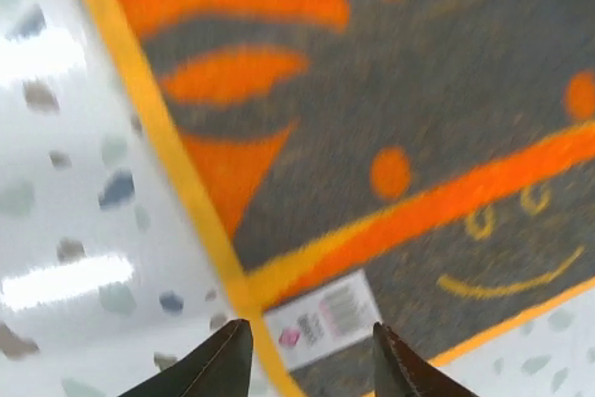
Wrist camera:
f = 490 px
- the white label at (323, 318) span: 0.047 metres
- the white label at (323, 318) camera depth: 0.217 metres
